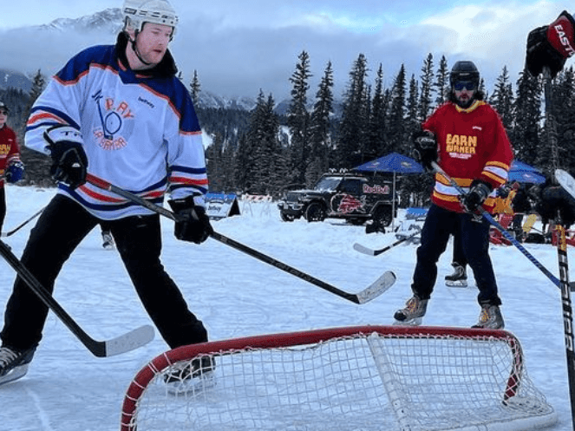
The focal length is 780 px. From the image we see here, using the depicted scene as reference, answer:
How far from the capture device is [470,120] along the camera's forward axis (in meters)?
4.80

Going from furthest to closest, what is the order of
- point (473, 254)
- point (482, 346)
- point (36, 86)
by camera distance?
point (36, 86) → point (473, 254) → point (482, 346)

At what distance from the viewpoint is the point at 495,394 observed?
9.09 ft

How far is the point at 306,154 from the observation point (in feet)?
190

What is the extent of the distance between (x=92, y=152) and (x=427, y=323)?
8.76 ft

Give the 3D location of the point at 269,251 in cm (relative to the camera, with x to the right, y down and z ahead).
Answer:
(-24, 48, 1092)

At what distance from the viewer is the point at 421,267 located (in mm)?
4722

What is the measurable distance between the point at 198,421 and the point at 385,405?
24.8 inches

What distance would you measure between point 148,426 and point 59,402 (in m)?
0.54

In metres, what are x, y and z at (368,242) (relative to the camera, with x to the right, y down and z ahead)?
(1.32, 0.44, 12.65)

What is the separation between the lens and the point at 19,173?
7.62 m

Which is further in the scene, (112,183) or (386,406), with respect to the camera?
(112,183)

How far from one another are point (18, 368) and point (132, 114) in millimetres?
1082

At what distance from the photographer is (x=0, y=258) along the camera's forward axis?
808cm

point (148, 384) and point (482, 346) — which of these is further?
point (482, 346)

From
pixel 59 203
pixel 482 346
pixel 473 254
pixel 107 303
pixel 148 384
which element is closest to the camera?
pixel 148 384

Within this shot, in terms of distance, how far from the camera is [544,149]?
48383mm

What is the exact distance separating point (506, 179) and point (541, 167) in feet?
150

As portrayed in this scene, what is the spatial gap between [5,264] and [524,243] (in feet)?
29.6

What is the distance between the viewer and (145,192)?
127 inches

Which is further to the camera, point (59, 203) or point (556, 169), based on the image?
point (59, 203)

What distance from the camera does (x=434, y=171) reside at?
4690 millimetres

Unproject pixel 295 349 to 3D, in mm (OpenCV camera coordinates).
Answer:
(28, 401, 2396)
